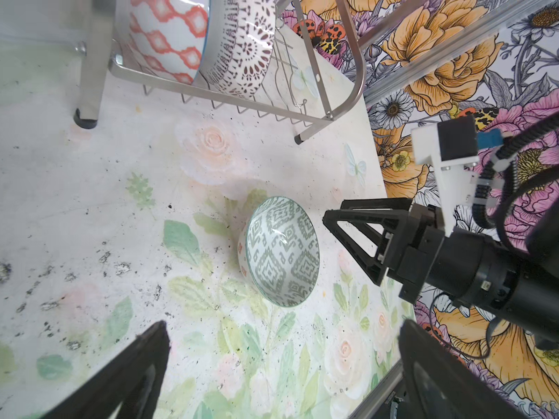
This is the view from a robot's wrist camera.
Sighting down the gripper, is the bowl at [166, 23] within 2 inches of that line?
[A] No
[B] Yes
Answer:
A
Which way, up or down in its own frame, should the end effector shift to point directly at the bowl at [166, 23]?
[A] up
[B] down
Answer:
A
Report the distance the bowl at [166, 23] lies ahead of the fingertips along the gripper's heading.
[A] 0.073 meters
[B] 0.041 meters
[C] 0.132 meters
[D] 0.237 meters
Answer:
C
